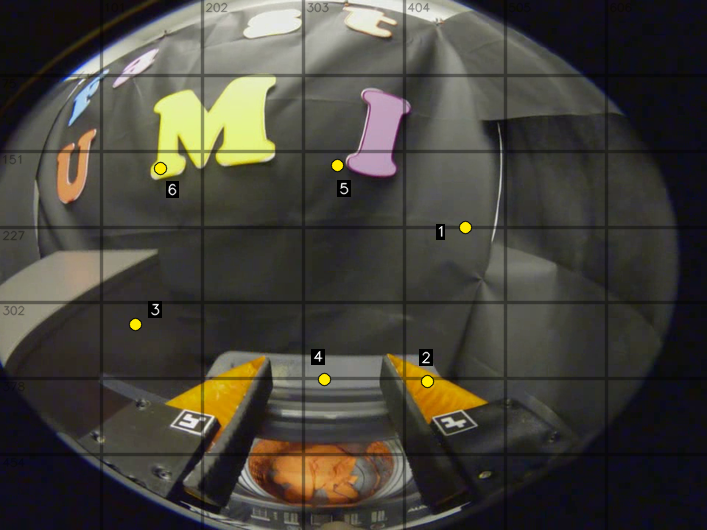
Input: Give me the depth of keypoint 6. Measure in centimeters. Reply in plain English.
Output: About 41.3 cm from the camera.
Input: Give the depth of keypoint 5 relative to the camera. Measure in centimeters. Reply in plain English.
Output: It's 55.3 cm away.
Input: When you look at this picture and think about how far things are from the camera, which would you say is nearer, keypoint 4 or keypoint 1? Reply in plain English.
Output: Looks like keypoint 4.
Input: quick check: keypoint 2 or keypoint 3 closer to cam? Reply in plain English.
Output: Keypoint 2 is the nearer one.
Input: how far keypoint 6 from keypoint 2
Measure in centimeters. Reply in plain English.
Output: Approximately 72.5 cm.
